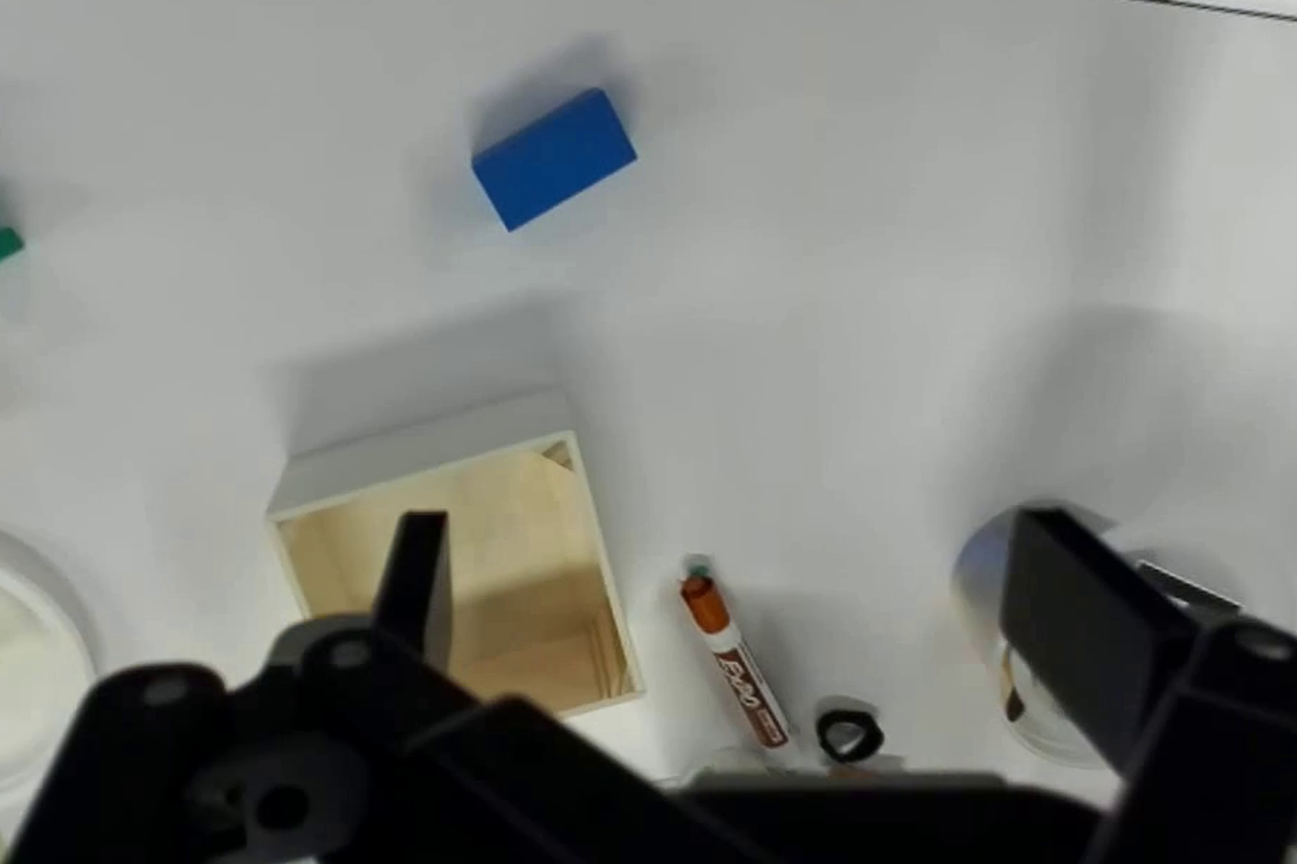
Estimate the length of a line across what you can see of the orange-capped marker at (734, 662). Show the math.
Actual size ≈ 11.4 cm
Edges: (685, 561), (777, 750)
Size in the image = √((777 - 685)² + (750 - 561)²) = 210 px
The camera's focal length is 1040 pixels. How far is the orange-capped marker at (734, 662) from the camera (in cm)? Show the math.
Depth = focal length · actual size / size in the image = 1040 · 11.4 / 210 = 56.5 cm
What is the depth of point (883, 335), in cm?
47.9
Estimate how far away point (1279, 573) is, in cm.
53.0
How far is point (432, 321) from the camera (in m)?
0.465
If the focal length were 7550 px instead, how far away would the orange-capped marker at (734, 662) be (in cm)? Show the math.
Depth = focal length · actual size / size in the image = 7550 · 11.4 / 210 = 409.9 cm
